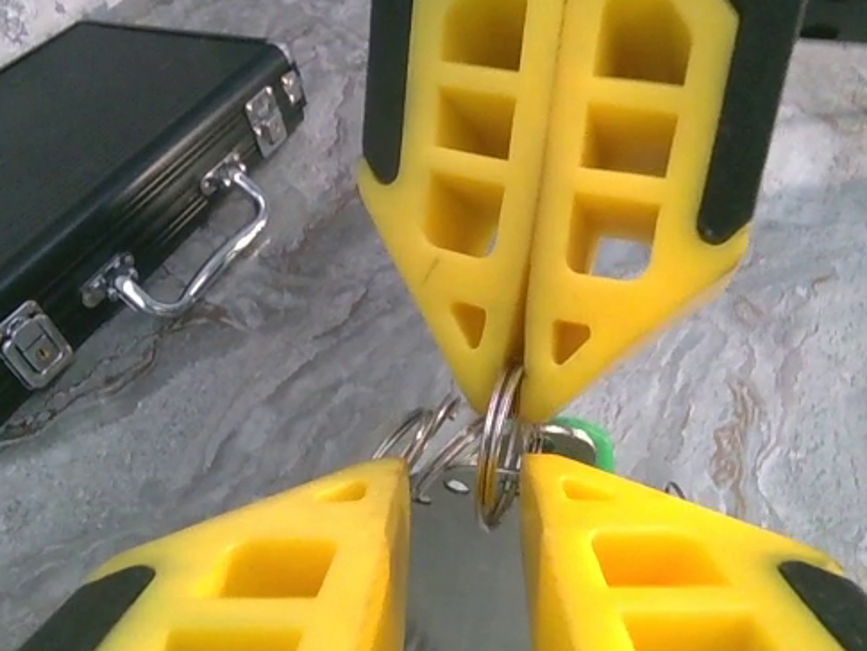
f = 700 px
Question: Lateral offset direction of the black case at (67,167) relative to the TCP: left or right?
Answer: The answer is left.

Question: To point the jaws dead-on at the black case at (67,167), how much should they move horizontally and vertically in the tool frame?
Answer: Move 8.5 in to the left and 2.4 in down.

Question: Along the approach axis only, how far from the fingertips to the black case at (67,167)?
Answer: 11.5 in more.

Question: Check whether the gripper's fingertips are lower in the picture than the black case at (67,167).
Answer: Yes.

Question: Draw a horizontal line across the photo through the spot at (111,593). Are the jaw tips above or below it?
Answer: The jaw tips appear above the spot at (111,593) in the photo.

